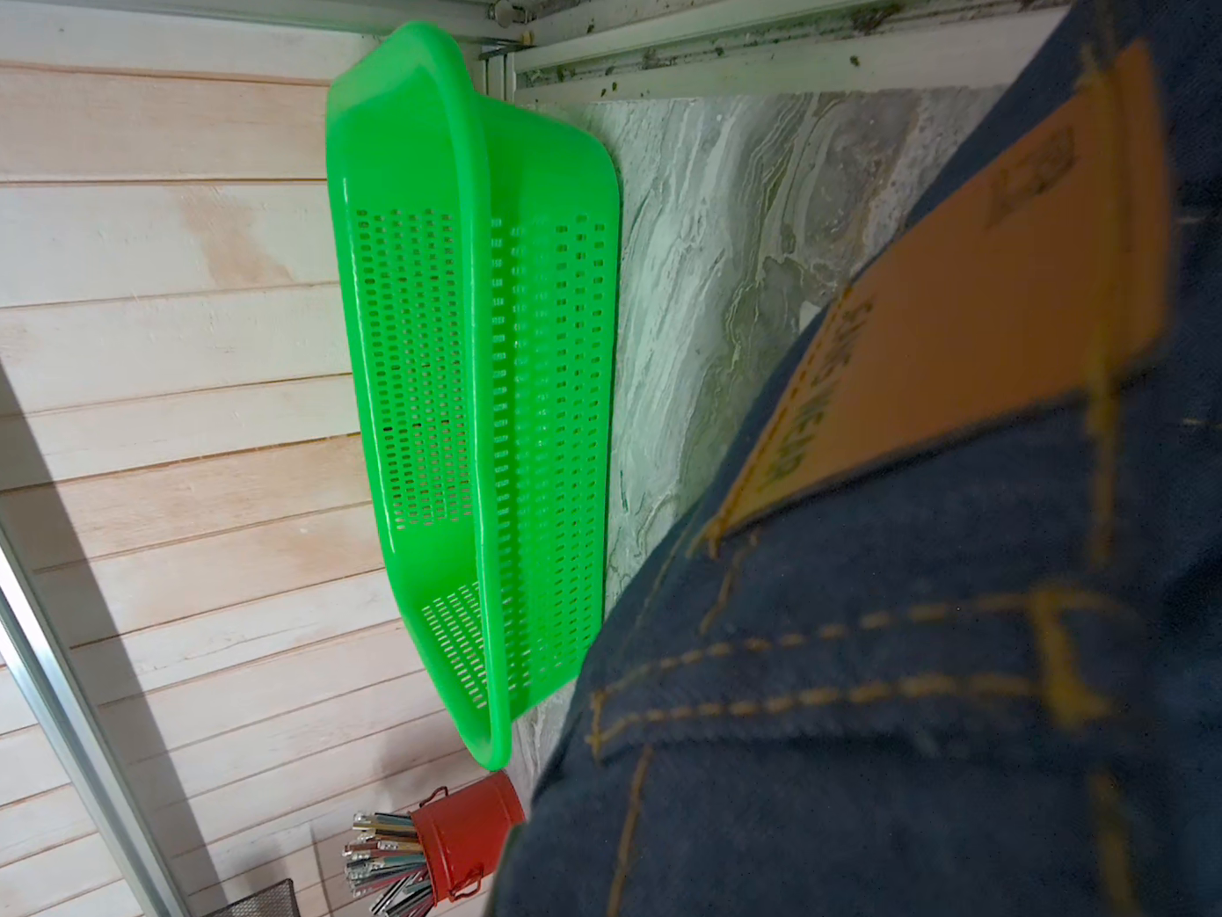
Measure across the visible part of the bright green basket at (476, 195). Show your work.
Physical span ≈ 30.3 cm
Edge pixels: (456, 46), (537, 701)
Span in pixels = √((537 − 456)² + (701 − 46)²) = 660 px
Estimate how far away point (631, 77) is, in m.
0.29
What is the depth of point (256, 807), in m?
0.66
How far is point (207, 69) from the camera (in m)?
0.38
